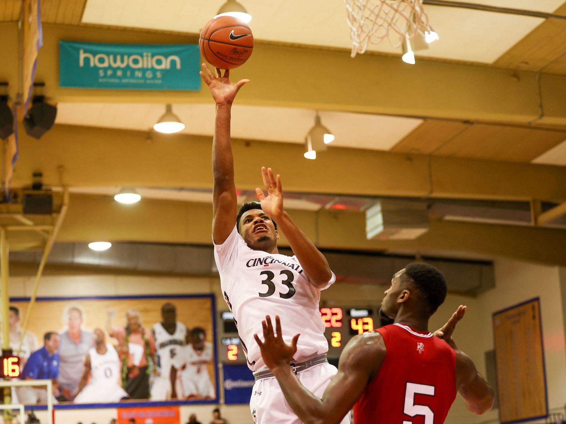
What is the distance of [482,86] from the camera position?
34.1 ft

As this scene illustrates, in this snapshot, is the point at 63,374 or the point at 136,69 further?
the point at 63,374

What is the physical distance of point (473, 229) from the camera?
17230mm

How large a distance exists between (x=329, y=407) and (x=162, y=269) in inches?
619

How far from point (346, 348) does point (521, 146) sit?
10503mm

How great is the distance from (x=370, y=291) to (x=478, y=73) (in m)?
11.4

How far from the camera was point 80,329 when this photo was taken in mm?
18463

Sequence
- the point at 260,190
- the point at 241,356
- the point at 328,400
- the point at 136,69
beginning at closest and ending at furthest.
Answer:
the point at 328,400 < the point at 260,190 < the point at 136,69 < the point at 241,356

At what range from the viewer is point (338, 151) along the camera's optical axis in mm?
13235

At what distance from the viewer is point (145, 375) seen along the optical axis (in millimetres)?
18482

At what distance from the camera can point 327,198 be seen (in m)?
14.3

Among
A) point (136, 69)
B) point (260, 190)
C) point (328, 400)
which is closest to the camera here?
point (328, 400)

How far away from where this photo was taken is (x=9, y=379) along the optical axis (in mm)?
15006

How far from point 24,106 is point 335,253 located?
452 inches

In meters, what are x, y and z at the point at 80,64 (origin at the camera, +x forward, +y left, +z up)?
(9.33, 2.33, 1.70)

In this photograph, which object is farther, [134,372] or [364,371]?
[134,372]

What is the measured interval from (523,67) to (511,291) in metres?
10.1

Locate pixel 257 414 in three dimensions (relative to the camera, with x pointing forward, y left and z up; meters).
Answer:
(4.01, 0.12, -1.00)

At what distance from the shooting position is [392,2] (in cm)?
817

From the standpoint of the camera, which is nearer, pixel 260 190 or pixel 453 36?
pixel 260 190

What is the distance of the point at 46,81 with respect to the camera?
9274 mm

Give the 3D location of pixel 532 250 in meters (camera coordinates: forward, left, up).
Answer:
(17.44, -5.40, -0.84)

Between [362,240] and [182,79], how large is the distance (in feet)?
27.7
